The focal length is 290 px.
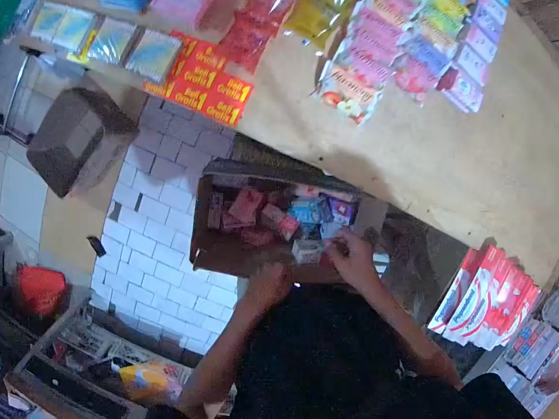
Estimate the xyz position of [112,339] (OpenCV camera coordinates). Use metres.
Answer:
(-0.834, 0.650, 1.179)

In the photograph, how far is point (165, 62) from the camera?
1.328 feet

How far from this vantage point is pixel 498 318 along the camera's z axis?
0.561 meters

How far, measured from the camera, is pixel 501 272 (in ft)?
1.819

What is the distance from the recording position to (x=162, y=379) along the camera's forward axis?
41.44 inches

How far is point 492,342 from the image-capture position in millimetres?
568

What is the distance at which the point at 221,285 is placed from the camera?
142.7 centimetres

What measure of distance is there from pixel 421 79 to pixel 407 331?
0.430 metres

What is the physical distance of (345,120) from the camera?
474 mm

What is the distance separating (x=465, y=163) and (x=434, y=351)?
37.8cm

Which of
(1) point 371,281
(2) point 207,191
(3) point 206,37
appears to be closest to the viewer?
(3) point 206,37

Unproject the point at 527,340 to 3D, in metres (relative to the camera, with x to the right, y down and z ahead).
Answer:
(0.834, 0.457, 0.651)

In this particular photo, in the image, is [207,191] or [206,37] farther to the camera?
[207,191]

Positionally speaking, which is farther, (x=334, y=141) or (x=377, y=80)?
(x=334, y=141)

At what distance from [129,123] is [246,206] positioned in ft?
2.690

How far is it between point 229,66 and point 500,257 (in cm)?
70.8

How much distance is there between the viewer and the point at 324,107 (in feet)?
1.531

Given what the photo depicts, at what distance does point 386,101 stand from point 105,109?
119.0 centimetres

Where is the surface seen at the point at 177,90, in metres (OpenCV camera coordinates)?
(-0.171, -0.195, 0.436)

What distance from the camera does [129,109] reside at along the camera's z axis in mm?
1149

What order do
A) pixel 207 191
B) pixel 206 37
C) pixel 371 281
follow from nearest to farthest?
pixel 206 37 < pixel 371 281 < pixel 207 191

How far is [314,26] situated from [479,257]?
0.624 m
